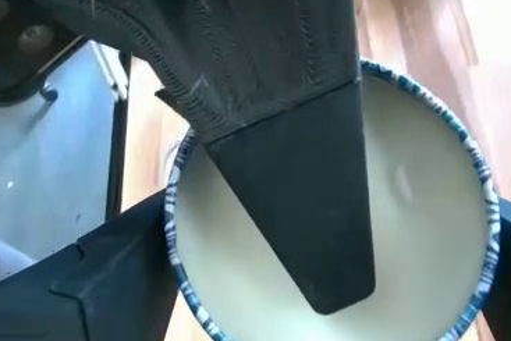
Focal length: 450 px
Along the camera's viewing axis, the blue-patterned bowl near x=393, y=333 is 3.3 in out.
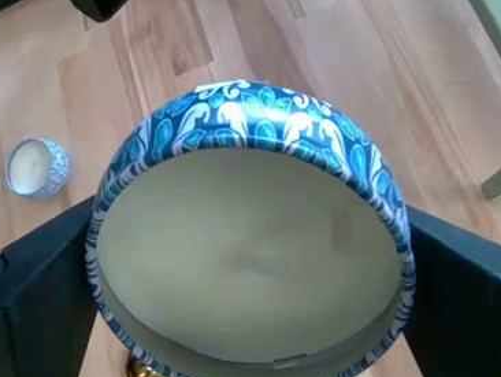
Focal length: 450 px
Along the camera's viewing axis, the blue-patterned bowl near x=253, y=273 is 3.8 in out.
